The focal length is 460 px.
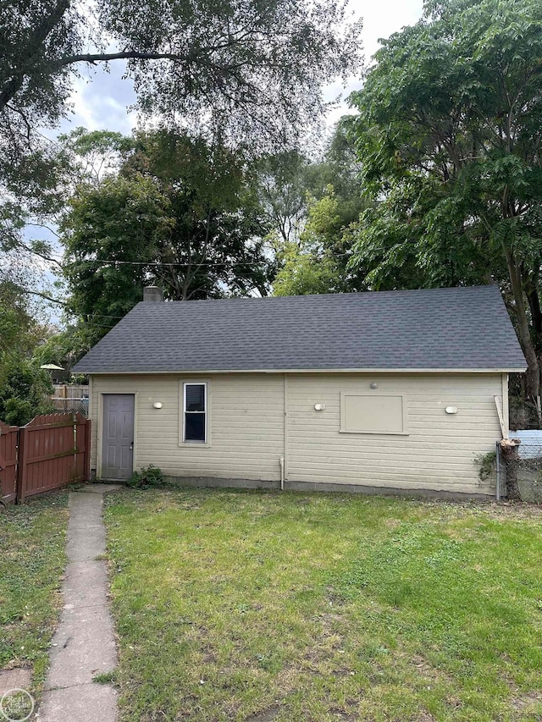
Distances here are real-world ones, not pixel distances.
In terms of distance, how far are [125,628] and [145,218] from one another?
2010 cm

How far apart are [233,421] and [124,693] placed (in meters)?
7.12

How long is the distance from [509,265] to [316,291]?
25.9 ft

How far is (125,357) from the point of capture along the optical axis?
35.5 feet

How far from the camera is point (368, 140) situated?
12844 millimetres

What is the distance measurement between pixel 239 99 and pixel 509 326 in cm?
652

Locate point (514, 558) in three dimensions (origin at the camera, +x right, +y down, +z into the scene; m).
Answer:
(2.82, 2.29, 5.39)

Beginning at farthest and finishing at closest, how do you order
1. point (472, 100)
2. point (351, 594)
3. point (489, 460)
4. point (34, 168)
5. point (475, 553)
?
point (472, 100), point (489, 460), point (34, 168), point (475, 553), point (351, 594)

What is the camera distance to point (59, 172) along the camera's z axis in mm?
7438

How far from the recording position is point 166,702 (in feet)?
9.36

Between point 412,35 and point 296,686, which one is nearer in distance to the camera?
point 296,686

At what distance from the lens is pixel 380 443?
9.12 meters

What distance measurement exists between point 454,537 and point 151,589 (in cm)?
403

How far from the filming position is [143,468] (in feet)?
34.1

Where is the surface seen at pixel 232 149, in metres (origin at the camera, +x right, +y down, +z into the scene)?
(-0.60, -3.31, 7.27)

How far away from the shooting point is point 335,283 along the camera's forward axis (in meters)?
19.4

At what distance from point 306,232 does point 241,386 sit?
12.5 metres

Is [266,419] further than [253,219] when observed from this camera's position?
No

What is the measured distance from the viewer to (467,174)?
11297 mm

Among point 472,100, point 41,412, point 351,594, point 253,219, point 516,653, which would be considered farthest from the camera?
point 253,219

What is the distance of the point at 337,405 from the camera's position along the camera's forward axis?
945 cm

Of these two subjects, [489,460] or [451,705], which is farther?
[489,460]

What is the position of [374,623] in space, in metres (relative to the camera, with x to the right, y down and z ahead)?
(0.86, 2.18, 3.86)
